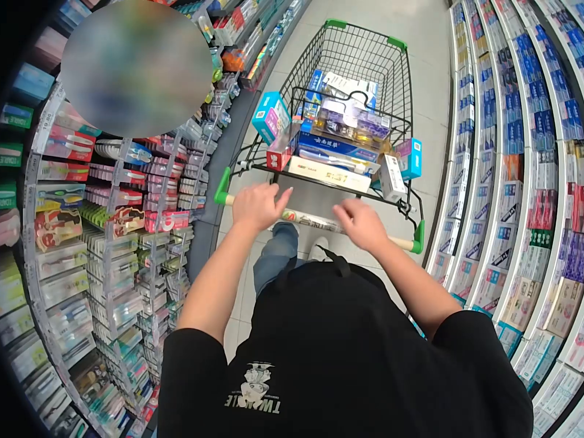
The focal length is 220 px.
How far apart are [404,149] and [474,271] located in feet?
2.954

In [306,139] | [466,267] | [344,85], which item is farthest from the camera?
[466,267]

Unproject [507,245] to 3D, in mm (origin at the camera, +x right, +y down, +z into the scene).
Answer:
(1051, 123, 717)

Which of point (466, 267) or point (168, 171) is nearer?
point (168, 171)

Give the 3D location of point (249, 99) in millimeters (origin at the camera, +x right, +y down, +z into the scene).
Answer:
(-305, -783, 1311)

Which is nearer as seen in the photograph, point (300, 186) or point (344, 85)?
point (344, 85)

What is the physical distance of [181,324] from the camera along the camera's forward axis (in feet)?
0.986

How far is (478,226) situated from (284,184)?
119.1cm

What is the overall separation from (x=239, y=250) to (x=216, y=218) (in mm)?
984

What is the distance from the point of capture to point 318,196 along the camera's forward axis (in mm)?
1304

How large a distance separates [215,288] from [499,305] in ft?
3.813

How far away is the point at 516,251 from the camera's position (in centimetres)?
61.3

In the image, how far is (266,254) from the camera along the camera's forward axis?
825 mm

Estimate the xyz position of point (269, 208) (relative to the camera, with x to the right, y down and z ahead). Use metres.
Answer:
(-0.047, -0.021, 0.469)

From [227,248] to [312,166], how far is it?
1.057 feet

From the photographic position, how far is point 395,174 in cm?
55.4

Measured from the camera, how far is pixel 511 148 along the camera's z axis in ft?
2.380

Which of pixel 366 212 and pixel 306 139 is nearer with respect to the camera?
pixel 366 212

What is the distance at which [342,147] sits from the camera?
0.567 metres

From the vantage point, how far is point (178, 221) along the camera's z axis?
3.138ft

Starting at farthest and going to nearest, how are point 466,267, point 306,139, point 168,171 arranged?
point 466,267 → point 168,171 → point 306,139

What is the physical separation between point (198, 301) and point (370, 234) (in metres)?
0.347

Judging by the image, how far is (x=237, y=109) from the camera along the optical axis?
4.237ft
